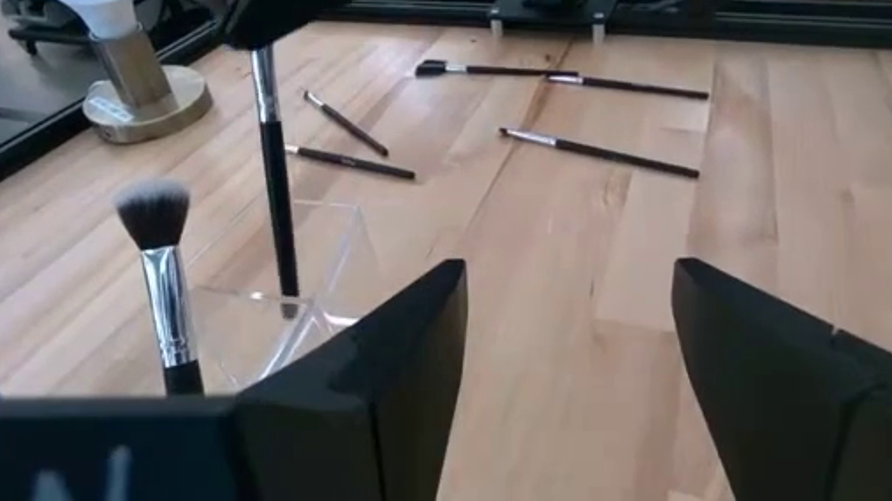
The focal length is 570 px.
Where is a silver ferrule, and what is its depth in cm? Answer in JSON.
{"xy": [164, 278], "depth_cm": 21.6}
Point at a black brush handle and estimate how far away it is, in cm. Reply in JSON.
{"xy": [567, 146], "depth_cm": 41.8}
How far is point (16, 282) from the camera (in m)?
0.352
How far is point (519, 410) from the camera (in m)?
0.259
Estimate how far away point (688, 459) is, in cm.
23.7
